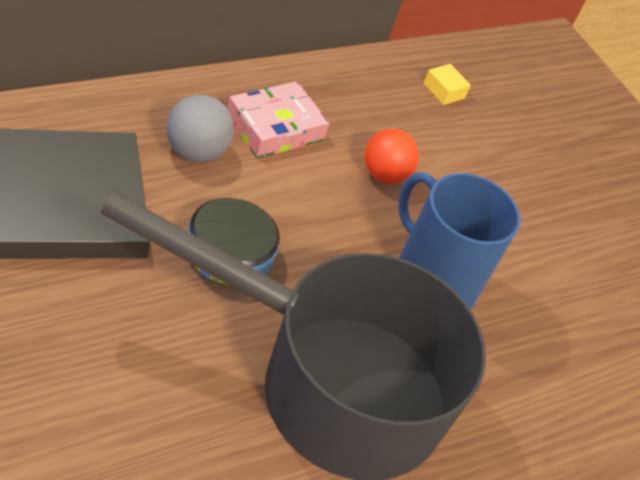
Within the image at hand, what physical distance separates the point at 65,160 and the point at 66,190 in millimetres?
38

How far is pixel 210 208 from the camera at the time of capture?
0.976 meters

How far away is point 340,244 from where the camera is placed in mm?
1035

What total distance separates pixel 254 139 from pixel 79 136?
0.582 ft

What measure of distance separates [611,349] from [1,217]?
1.943ft

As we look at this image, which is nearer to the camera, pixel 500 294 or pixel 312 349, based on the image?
pixel 312 349

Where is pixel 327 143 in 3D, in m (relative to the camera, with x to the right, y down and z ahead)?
(0.008, -0.104, 1.126)

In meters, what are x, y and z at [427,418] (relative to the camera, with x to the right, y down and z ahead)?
(0.094, 0.157, 0.921)

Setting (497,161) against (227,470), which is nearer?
(227,470)

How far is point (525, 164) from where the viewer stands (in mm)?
1184

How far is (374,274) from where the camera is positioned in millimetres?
924

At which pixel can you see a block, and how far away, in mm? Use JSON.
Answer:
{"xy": [446, 84], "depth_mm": 1210}

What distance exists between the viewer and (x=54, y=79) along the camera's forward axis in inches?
60.13

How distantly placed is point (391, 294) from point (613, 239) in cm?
32.7

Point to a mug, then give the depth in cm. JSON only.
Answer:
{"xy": [469, 217], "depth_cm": 102.0}

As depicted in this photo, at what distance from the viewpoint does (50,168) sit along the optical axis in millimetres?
973

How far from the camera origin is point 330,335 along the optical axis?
954mm

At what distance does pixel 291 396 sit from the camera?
83.9 cm

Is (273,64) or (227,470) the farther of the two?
(273,64)
